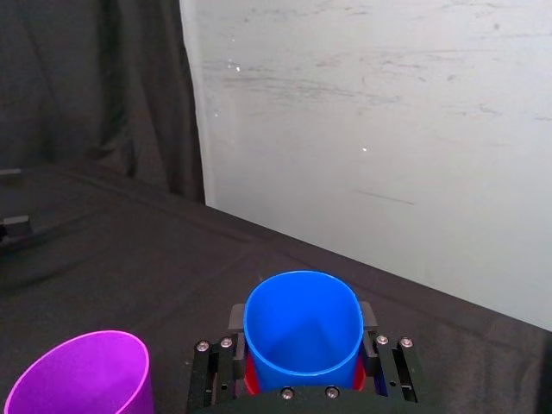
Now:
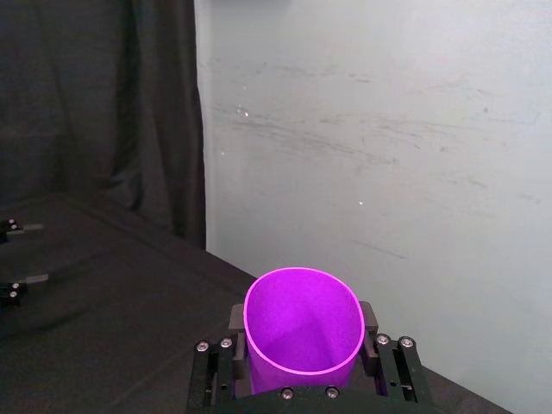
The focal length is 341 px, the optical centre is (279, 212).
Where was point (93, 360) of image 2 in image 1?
[87, 308]
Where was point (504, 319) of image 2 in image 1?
[523, 257]
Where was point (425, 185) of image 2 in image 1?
[432, 120]
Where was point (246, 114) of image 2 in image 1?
[237, 68]
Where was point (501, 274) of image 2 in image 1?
[518, 208]
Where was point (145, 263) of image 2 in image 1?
[140, 219]
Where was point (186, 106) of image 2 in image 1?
[174, 65]
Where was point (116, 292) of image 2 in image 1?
[109, 246]
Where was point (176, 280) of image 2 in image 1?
[173, 232]
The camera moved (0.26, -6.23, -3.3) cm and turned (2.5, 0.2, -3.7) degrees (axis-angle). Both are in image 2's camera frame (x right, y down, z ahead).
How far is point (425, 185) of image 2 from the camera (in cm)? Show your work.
Same point in image 1: (432, 120)
Lens distortion: small
Without the rotation = (432, 120) rotated by (-2.5, -0.2, 3.7) degrees = (434, 146)
Parallax in y = 146 − 185 = -39 px
Pixels from centre = 146 − 212 = -66 px
Depth = (focal length × move down − pixels from centre × move ahead) / parallax = (341 × (-6.23) − (-66) × (-3.3)) / (-39) = (-2124.43 − 217.8) / (-39) = -2342.23 / (-39) = 60.1 cm
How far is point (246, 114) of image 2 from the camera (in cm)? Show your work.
Same point in image 1: (237, 68)
Lens distortion: small
Without the rotation = (237, 68) rotated by (-2.5, -0.2, 3.7) degrees = (245, 83)
Parallax in y = 83 − 114 = -31 px
Pixels from centre = 83 − 212 = -129 px
Depth = (focal length × move down − pixels from centre × move ahead) / parallax = (341 × (-6.23) − (-129) × (-3.3)) / (-31) = (-2124.43 − 425.7) / (-31) = -2550.13 / (-31) = 82.3 cm
